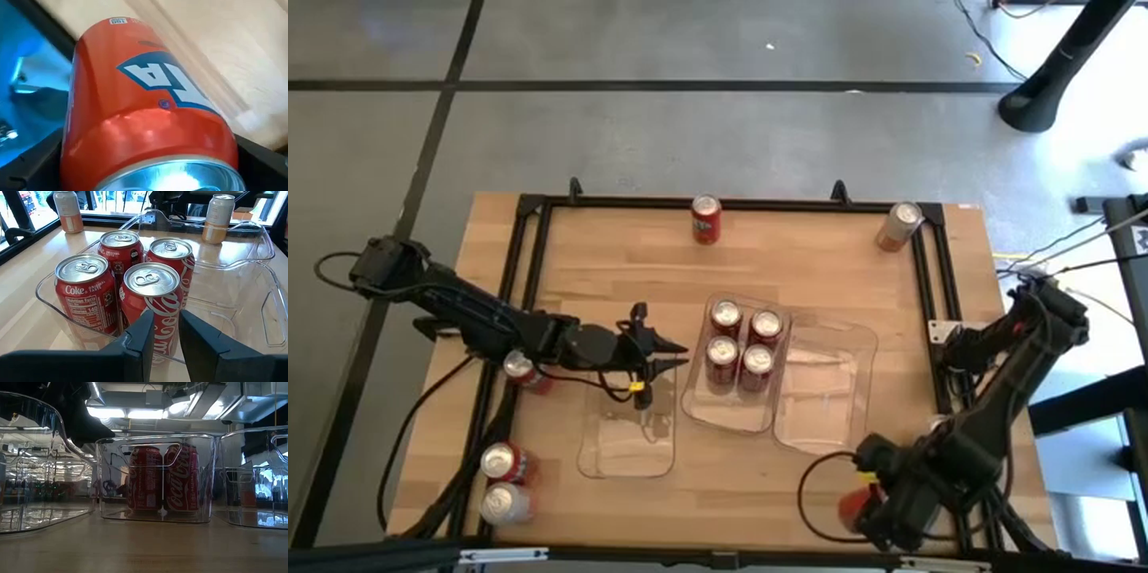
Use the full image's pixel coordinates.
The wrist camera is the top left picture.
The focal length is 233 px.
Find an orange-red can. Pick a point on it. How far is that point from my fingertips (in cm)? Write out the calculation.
Where the fingertips would meet: pixel (155, 141), depth ~ 10.9 cm
Orange-red can: pixel (137, 107), depth ~ 7.1 cm
Ahead = object depth - fingertip depth = 7.1 - 10.9 = -3.8 cm
Right of the fingertips ~ -0.9 cm
Down from the fingertips ~ -1.7 cm
Straight-line distance = sqrt(ahead**2 + right**2 + down**2) = sqrt((-3.8)**2 + (-0.9)**2 + (-1.7)**2) = 4.3 cm
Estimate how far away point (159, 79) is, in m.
0.083
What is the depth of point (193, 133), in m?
0.068
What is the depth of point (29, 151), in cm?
7.8
